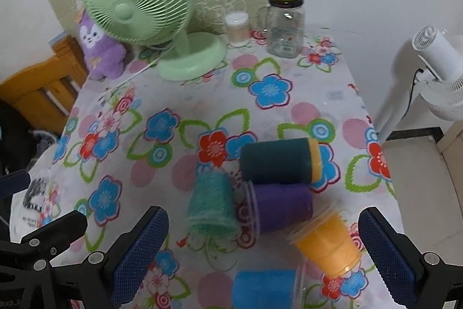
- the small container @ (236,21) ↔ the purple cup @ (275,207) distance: 41.1 cm
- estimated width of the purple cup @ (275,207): 5.6 cm
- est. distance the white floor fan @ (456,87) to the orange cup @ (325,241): 57.3 cm
